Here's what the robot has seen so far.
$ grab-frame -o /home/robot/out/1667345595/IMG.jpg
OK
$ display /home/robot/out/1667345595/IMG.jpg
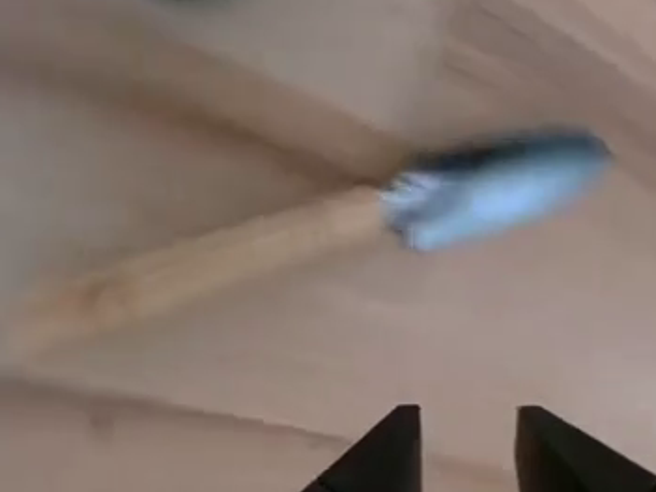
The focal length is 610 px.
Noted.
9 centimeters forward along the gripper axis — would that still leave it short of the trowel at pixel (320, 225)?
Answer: no
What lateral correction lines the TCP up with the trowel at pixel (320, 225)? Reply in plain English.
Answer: Should be 3.6 centimeters left.
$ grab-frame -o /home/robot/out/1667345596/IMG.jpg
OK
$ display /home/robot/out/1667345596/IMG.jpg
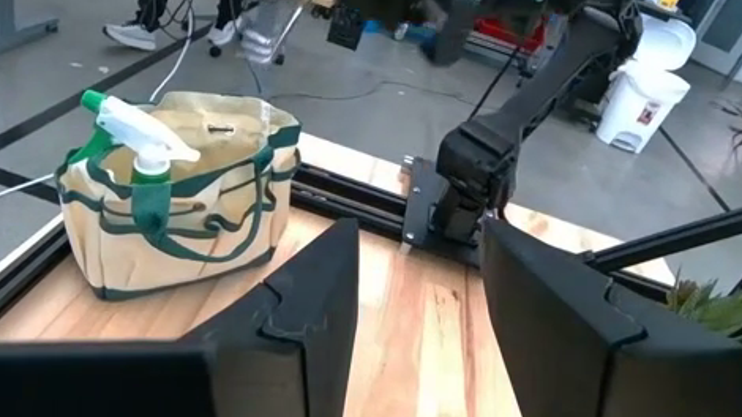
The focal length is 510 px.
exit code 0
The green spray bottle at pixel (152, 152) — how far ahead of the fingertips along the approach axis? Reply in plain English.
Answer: About 27.6 centimeters along the axis.
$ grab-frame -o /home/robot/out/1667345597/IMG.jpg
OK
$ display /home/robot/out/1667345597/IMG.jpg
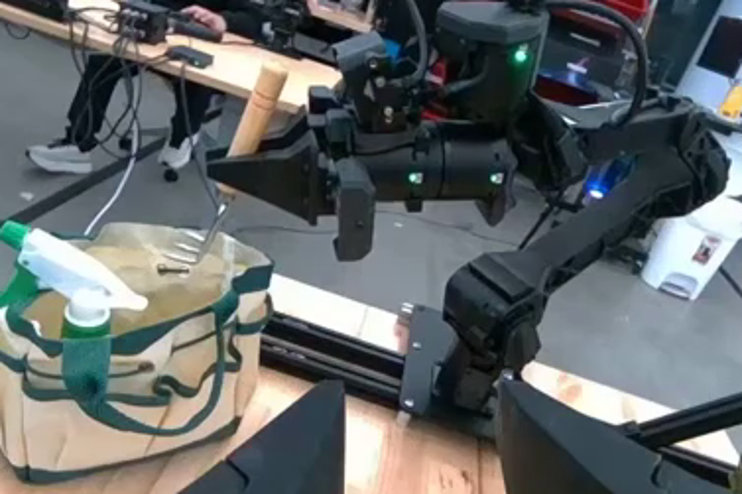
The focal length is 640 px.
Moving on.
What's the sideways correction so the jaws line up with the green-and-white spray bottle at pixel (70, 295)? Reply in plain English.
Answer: Something like 19.7 centimeters left.
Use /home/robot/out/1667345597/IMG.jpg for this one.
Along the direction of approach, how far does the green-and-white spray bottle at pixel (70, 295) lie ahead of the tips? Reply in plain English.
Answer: Approximately 27.7 centimeters.
